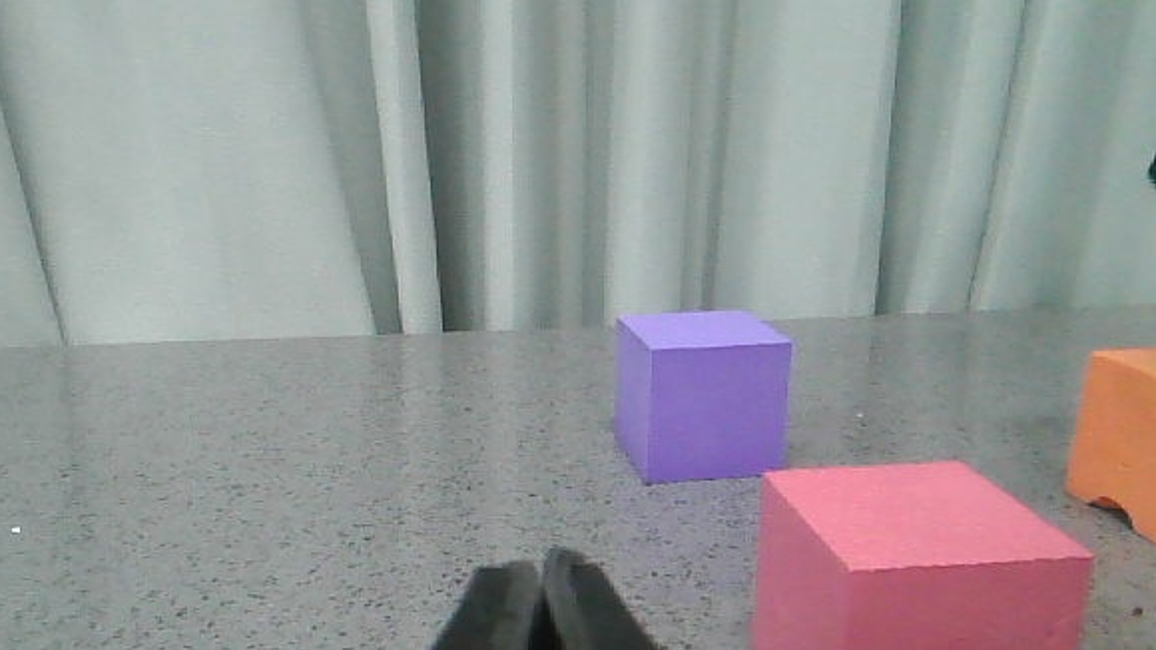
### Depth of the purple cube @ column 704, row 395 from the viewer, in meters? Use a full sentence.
In this image, the depth of the purple cube @ column 704, row 395 is roughly 0.404 m.

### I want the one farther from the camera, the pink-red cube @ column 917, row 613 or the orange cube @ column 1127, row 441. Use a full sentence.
Checking the pink-red cube @ column 917, row 613 against the orange cube @ column 1127, row 441, the farther from the camera turns out to be the orange cube.

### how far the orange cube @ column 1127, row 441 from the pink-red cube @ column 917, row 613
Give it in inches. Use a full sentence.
The estimated distance from the pink-red cube @ column 917, row 613 to the orange cube @ column 1127, row 441 is 7.7 in.

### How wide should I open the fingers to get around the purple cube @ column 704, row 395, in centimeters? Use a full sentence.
For the purple cube @ column 704, row 395, the width is 7.7 cm.

